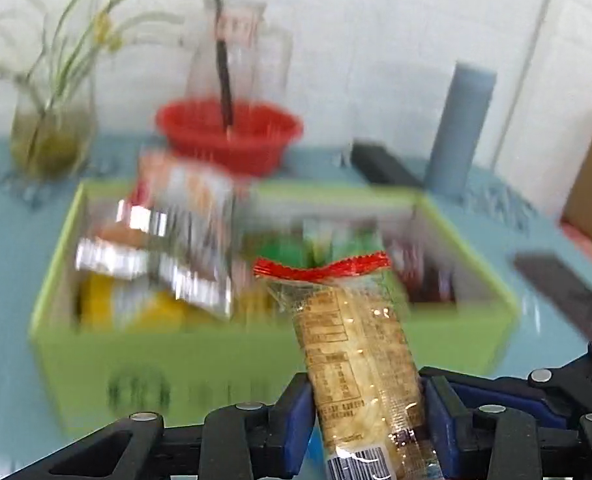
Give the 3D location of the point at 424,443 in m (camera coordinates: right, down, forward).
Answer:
(0.036, 0.060, 0.131)

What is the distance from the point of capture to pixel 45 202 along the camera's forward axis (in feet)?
1.60

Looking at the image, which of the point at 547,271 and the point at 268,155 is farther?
the point at 268,155

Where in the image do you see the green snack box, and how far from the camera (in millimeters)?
[268,367], 252 millimeters

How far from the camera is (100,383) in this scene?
0.766ft

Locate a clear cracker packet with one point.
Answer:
(359, 367)

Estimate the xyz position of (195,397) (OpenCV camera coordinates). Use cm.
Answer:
(-5.7, 8.5, 25.3)

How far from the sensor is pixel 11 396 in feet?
0.89

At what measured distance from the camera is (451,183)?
2.120 feet

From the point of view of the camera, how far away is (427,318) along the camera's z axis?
26.0 centimetres

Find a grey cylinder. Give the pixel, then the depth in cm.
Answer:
(460,126), 60.9 cm

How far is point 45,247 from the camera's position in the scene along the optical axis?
0.42 meters

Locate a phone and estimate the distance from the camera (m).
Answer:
(571, 285), 0.480 m

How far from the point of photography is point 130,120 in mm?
669

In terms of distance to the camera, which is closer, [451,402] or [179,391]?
[451,402]

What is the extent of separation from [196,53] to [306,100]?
7.81 inches

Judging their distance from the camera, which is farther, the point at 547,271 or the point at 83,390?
the point at 547,271

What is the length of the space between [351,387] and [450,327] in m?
0.15

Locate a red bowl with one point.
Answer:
[232, 138]

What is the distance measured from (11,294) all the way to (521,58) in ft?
2.58

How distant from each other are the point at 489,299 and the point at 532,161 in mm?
636

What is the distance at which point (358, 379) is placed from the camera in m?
0.14
